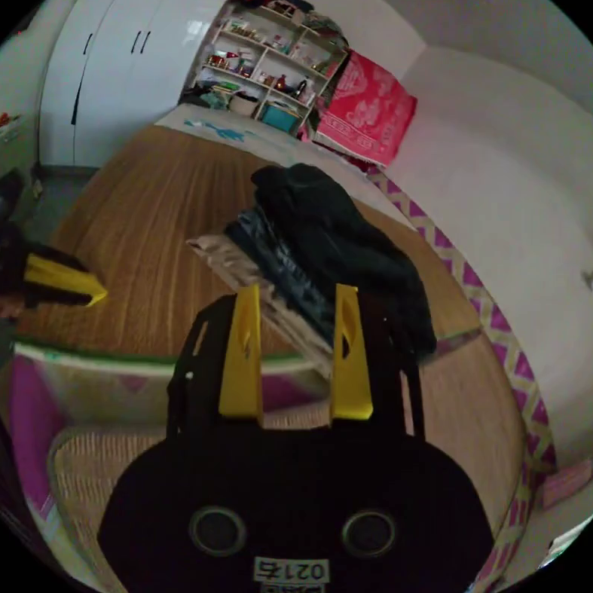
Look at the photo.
**Tell me the distance between the camera and the spot at pixel (280, 105).**
5.3 feet.

**Camera distance of the spot at pixel (347, 105)?**
4.8 feet.

**Answer this for the image: the spot at pixel (460, 175) closer to the camera than the spot at pixel (239, 205)? Return a boolean.**
False

**camera to the spot at pixel (287, 147) distance pls**
4.4 feet.

**Looking at this photo, what's the depth of the spot at pixel (492, 301)?**
3.9 feet.

